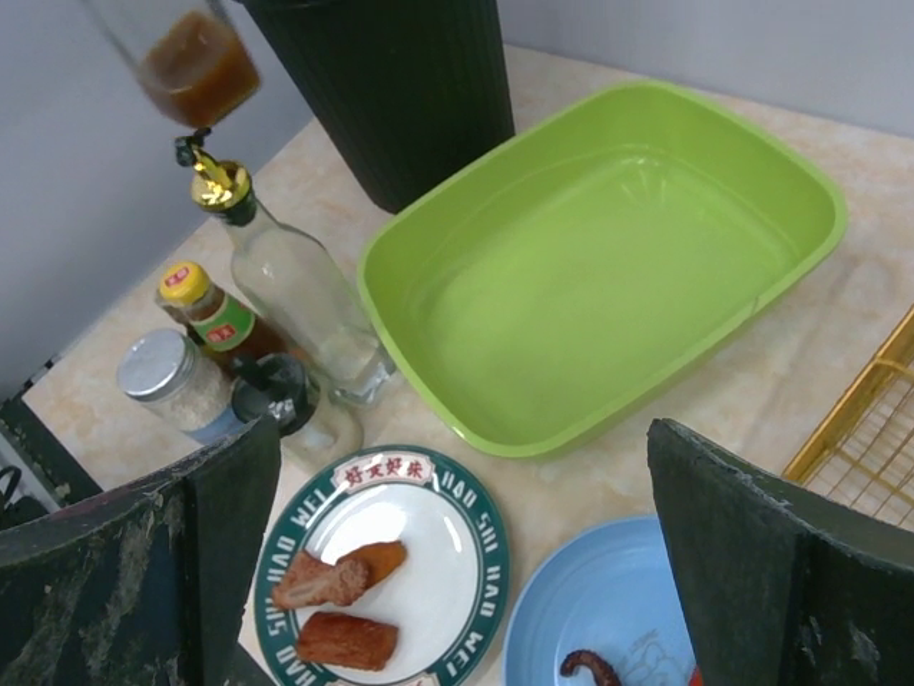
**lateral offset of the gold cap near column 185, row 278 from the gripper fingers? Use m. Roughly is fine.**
left: 0.20 m

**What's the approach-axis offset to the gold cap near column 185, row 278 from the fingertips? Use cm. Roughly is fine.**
23 cm

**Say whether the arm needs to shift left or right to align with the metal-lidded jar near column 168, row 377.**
left

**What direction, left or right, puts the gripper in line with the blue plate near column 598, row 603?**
right

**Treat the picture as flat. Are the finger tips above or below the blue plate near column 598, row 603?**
above

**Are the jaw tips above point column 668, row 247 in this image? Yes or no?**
no

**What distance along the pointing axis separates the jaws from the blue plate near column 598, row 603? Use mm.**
59 mm

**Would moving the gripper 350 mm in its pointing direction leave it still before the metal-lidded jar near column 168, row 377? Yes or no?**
no

